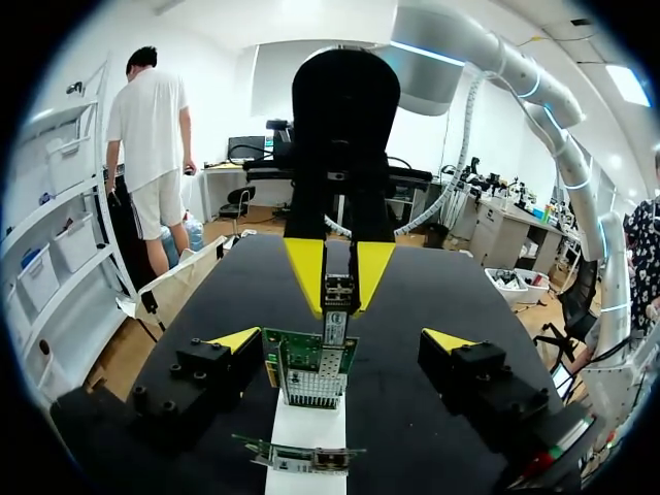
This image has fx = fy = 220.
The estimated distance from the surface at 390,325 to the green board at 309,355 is 9.1 inches.
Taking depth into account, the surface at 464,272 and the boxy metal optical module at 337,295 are 19.8 inches apart.
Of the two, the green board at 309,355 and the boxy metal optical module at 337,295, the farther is the green board.
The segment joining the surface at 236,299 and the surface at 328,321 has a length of 12.0 inches.
